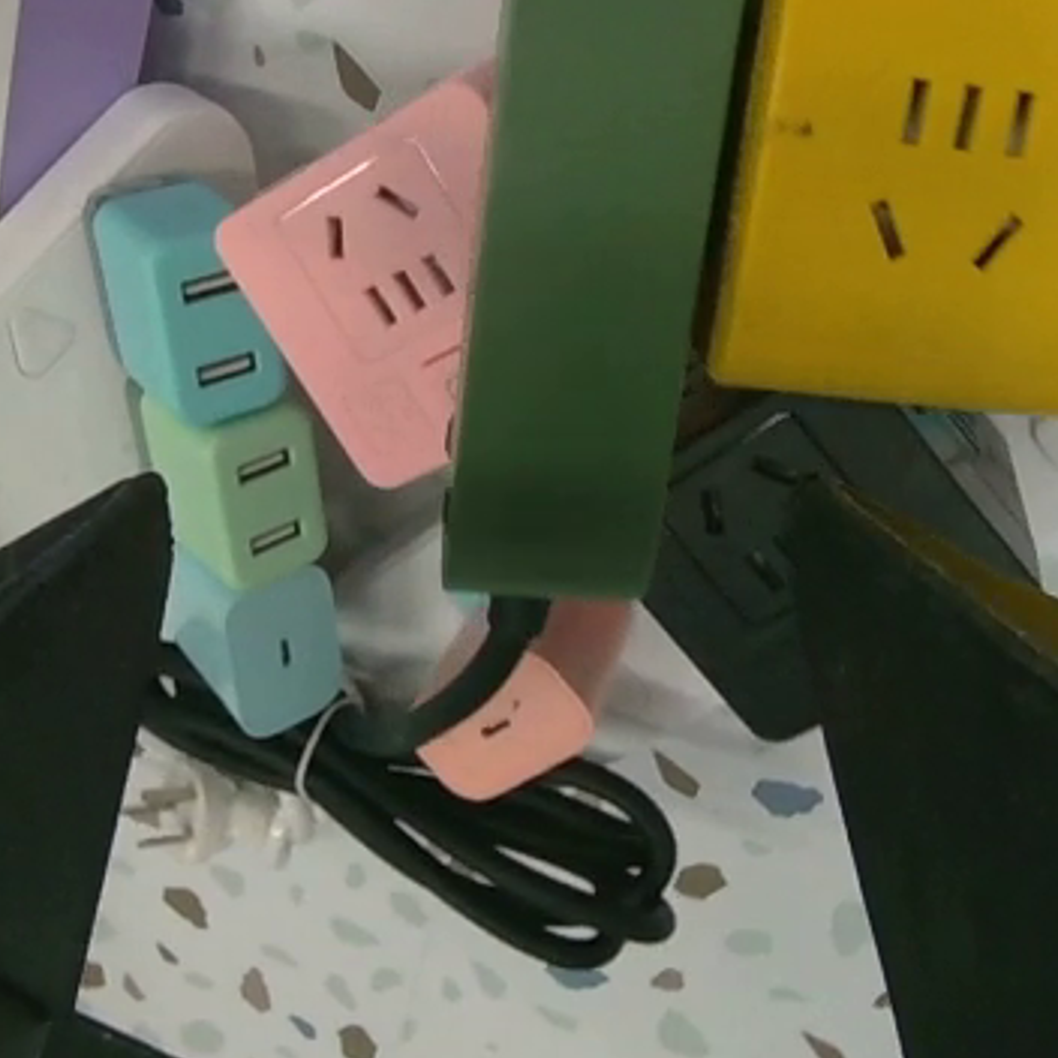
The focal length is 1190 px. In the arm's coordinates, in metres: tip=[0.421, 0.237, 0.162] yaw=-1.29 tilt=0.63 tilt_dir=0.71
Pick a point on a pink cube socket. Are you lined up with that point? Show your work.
Pink cube socket: at (389, 299)
Spot straight below the gripper: (493, 480)
Error right in the image ≈ -0.032 m
Error up in the image ≈ 0.010 m
Image right, in the arm's axes = (cos(yaw), sin(yaw)) = (cos(-1.29), sin(-1.29)) = (0.277, -0.961)
Image up, in the arm's axes = (-sin(yaw), cos(yaw)) = (0.961, 0.277)
Move = error right * image right + error up * image up = -0.032 * (0.277, -0.961) + 0.010 * (0.961, 0.277) = (0.001, 0.034) m
New position = tip + move = (0.421, 0.237) + (0.001, 0.034) = (0.422, 0.271) m
Distance to move = sqrt(0.001^2 + 0.034^2) = 0.034 m
Lined up (within 0.02 m)? 0.034 >= 0.02, so no
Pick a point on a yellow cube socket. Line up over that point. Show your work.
Yellow cube socket: at (990, 178)
Spot straight below the gripper: (493, 480)
Error right in the image ≈ 0.058 m
Error up in the image ≈ 0.042 m
Image right, in the arm's axes = (cos(yaw), sin(yaw)) = (cos(-1.29), sin(-1.29)) = (0.277, -0.961)
Image up, in the arm's axes = (-sin(yaw), cos(yaw)) = (0.961, 0.277)
Move = error right * image right + error up * image up = 0.058 * (0.277, -0.961) + 0.042 * (0.961, 0.277) = (0.056, -0.044) m
New position = tip + move = (0.421, 0.237) + (0.056, -0.044) = (0.477, 0.193) m
Distance to move = sqrt(0.056^2 + (-0.044)^2) = 0.071 m
Lined up already (within 0.02 m)? 0.071 >= 0.02, so no
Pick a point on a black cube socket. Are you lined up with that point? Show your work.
Black cube socket: at (734, 524)
Spot straight below the gripper: (493, 480)
Error right in the image ≈ 0.029 m
Error up in the image ≈ -0.026 m
Image right, in the arm's axes = (cos(yaw), sin(yaw)) = (cos(-1.29), sin(-1.29)) = (0.277, -0.961)
Image up, in the arm's axes = (-sin(yaw), cos(yaw)) = (0.961, 0.277)
Move = error right * image right + error up * image up = 0.029 * (0.277, -0.961) + (-0.026) * (0.961, 0.277) = (-0.017, -0.035) m
New position = tip + move = (0.421, 0.237) + (-0.017, -0.035) = (0.404, 0.202) m
Distance to move = sqrt((-0.017)^2 + (-0.035)^2) = 0.039 m
Lined up (within 0.02 m)? 0.039 >= 0.02, so no
